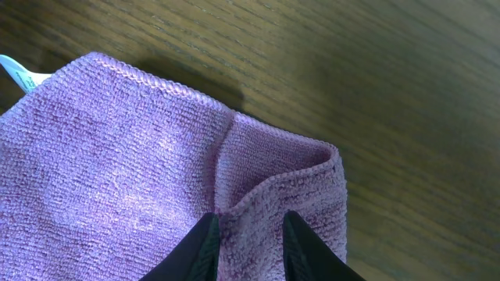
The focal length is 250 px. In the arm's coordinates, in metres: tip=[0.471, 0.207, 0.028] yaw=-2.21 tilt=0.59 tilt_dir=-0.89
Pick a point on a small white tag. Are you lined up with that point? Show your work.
Small white tag: pixel (28, 79)
Going straight down, the gripper lands at: (245, 229)
Offset right in the picture ≈ -0.097 m
Offset up in the picture ≈ 0.063 m
Picture right, in the arm's axes = (cos(yaw), sin(yaw)) = (cos(-2.21), sin(-2.21)) = (-0.597, -0.803)
Picture up, in the arm's axes = (-sin(yaw), cos(yaw)) = (0.803, -0.597)
Move = offset right × picture right + offset up × picture up = -0.097 × (-0.597, -0.803) + 0.063 × (0.803, -0.597) = (0.108, 0.040) m
Target = tip + move = (0.471, 0.207) + (0.108, 0.040) = (0.579, 0.247) m
Length of the move = √(0.108² + 0.040²) = 0.115 m
Lined up (within 0.02 m)? 0.115 ≥ 0.02, so no
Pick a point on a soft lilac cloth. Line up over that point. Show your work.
Soft lilac cloth: pixel (130, 156)
Going straight down, the gripper lands at: (245, 229)
Offset right in the picture ≈ -0.050 m
Offset up in the picture ≈ 0.029 m
Picture right, in the arm's axes = (cos(yaw), sin(yaw)) = (cos(-2.21), sin(-2.21)) = (-0.597, -0.803)
Picture up, in the arm's axes = (-sin(yaw), cos(yaw)) = (0.803, -0.597)
Move = offset right × picture right + offset up × picture up = -0.050 × (-0.597, -0.803) + 0.029 × (0.803, -0.597) = (0.053, 0.023) m
Target = tip + move = (0.471, 0.207) + (0.053, 0.023) = (0.524, 0.230) m
Length of the move = √(0.053² + 0.023²) = 0.058 m
Lined up before moving (within 0.02 m)? 0.058 ≥ 0.02, so no
